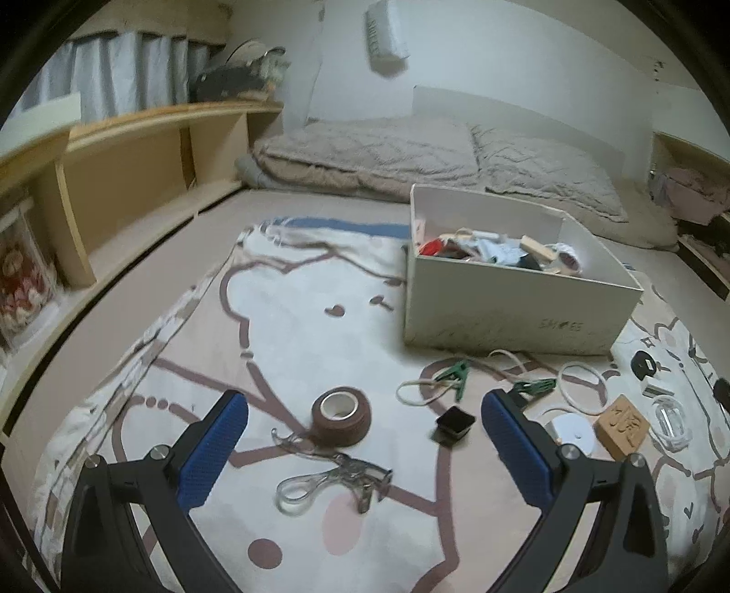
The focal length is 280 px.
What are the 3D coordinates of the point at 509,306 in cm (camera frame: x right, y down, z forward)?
(14.9, -0.6, 25.5)

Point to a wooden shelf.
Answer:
(137, 183)

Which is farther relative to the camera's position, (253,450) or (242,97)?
(242,97)

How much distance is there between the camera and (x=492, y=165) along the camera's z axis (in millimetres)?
739

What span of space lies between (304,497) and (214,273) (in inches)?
11.47

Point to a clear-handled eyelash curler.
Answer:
(336, 479)

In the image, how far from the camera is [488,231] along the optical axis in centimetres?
45.7

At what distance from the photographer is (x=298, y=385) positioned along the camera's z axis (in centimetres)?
25.1

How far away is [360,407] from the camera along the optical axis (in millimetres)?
207

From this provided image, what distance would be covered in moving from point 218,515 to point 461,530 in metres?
0.17

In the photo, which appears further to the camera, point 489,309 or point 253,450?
point 489,309

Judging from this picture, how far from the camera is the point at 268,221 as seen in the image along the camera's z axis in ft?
1.86

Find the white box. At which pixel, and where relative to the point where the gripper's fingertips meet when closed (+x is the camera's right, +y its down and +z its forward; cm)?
(516, 297), offset (15.2, -5.0, 11.6)

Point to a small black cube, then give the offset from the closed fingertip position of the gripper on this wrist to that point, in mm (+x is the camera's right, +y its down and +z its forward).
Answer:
[452, 424], offset (71, 53, 69)

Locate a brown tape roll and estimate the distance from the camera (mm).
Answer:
[341, 416], 202 mm

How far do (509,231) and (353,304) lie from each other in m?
0.32

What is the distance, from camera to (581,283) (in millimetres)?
221

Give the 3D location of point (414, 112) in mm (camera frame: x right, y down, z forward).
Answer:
(216, -818, 922)

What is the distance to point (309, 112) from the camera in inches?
37.99

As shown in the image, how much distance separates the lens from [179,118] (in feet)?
1.43

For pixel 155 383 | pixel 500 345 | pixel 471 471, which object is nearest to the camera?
pixel 471 471

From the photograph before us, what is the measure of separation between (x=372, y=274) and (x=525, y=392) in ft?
0.89
